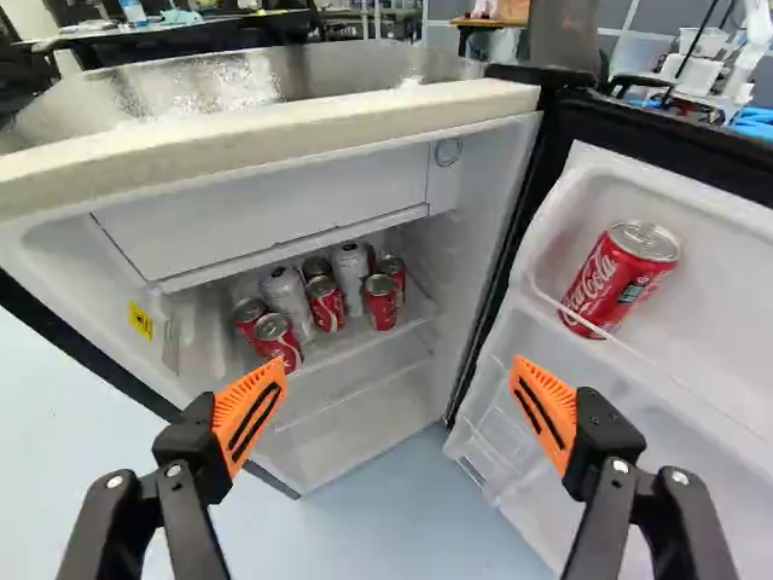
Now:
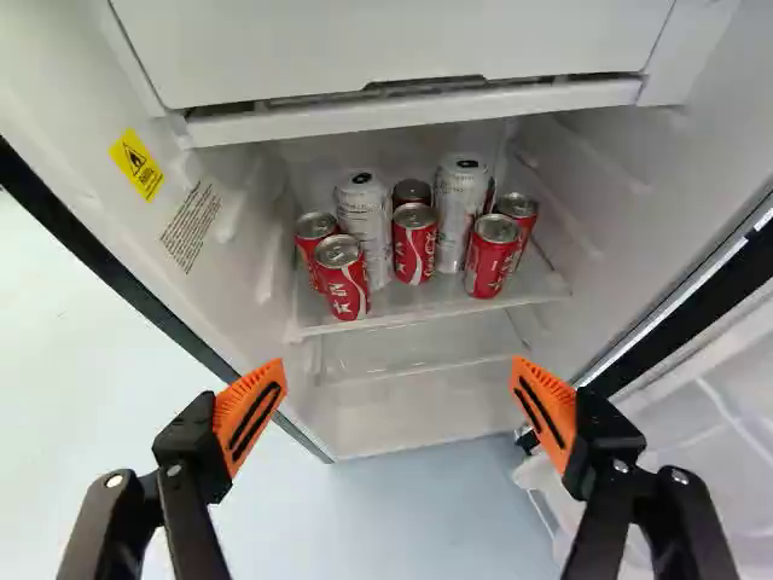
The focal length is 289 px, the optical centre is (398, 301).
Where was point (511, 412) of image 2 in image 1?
[437, 404]
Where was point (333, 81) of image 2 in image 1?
[253, 246]
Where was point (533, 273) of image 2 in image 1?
[416, 302]
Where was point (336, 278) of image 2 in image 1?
[274, 345]
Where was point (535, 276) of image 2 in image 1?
[418, 304]
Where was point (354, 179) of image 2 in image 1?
[272, 274]
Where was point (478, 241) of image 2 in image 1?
[369, 295]
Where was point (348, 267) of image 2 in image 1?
[282, 336]
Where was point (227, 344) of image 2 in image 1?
hidden
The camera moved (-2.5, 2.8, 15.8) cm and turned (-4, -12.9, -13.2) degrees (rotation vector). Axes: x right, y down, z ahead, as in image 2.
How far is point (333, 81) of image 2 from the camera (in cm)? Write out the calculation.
Match in image 1: (253, 246)
Lens distortion: small
Corrected for the turn = (253, 246) rotated by (4, 12.9, 13.2) degrees = (342, 207)
Shift in y = 207 - 81 = 126 px
Pixels from centre = 207 - 301 = -94 px
Depth = (focal length × move down - pixels from centre × move ahead) / shift = (289 × 2.8 - (-94) × 15.8) / 126 = (809.2 - (-1485.2)) / 126 = 2294.4 / 126 = 18.2 cm
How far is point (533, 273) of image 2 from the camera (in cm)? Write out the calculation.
Match in image 1: (416, 302)
Lens distortion: small
Corrected for the turn = (416, 302) rotated by (4, 12.9, 13.2) degrees = (485, 293)
Shift in x = 485 - 533 = -48 px
Pixels from centre = 485 - 398 = 87 px
Depth = (focal length × move right - pixels from centre × move ahead) / shift = (289 × (-2.5) - 87 × 15.8) / (-48) = (-722.5 - 1374.6) / (-48) = -2097.1 / (-48) = 43.7 cm
